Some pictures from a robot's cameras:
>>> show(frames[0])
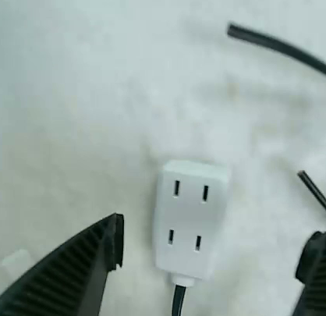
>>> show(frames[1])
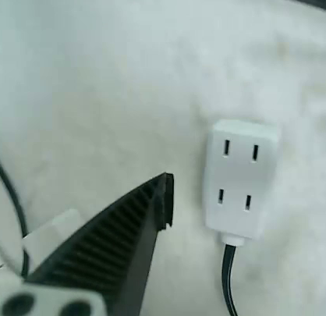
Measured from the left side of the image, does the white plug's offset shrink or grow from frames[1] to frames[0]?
shrink
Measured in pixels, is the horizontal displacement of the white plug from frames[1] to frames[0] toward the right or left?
left
